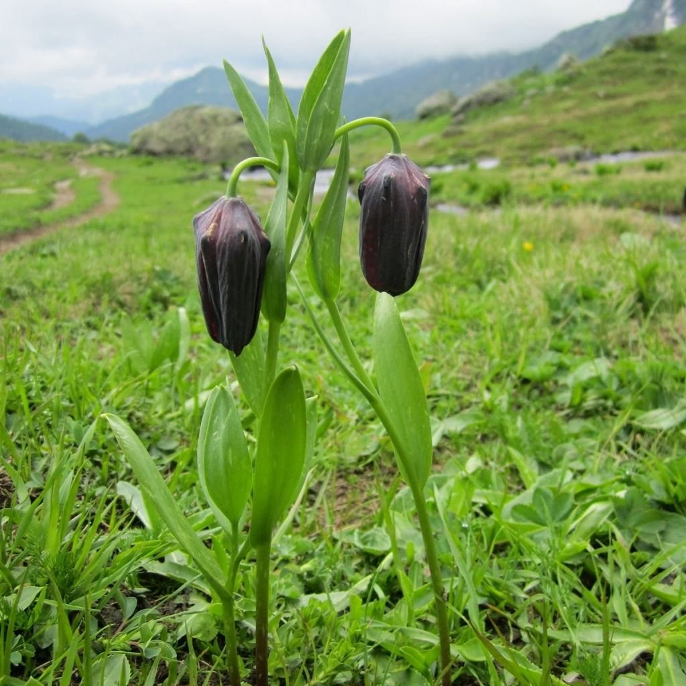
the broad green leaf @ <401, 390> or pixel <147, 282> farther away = pixel <147, 282>
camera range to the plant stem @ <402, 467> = 34.4 cm
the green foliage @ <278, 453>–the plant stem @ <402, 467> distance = 4.7 cm
